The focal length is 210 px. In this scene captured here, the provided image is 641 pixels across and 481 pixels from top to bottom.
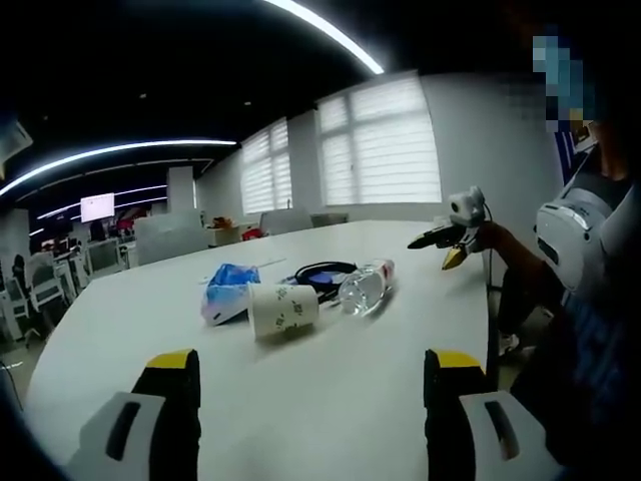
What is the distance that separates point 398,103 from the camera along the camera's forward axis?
1985 millimetres

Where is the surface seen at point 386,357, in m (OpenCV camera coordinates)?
(0.071, 0.109, 0.201)

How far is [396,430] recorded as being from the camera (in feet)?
0.363

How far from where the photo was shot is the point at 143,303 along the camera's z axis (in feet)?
1.172

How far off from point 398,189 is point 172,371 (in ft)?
8.487

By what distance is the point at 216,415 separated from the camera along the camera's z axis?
0.128 m

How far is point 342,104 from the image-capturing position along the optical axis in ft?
8.075

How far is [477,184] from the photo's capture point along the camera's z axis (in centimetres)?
165.1

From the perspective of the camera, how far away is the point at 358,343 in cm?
23.3

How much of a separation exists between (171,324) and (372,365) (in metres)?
0.315

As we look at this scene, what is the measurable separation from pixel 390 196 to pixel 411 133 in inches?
32.81

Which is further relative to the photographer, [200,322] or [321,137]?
[321,137]

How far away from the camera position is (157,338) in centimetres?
23.5

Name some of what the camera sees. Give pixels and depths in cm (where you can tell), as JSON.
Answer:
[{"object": "counter", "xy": [249, 402], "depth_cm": 14.9}, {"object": "paper cup", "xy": [283, 310], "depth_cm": 24.0}, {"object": "blue bag", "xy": [224, 292], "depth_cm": 27.8}, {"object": "clear water bottle", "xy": [364, 285]}]

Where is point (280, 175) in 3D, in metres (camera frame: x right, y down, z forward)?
(-0.673, -1.382, 3.503)

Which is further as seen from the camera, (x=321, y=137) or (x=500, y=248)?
(x=321, y=137)

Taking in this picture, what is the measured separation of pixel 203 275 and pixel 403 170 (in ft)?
7.722
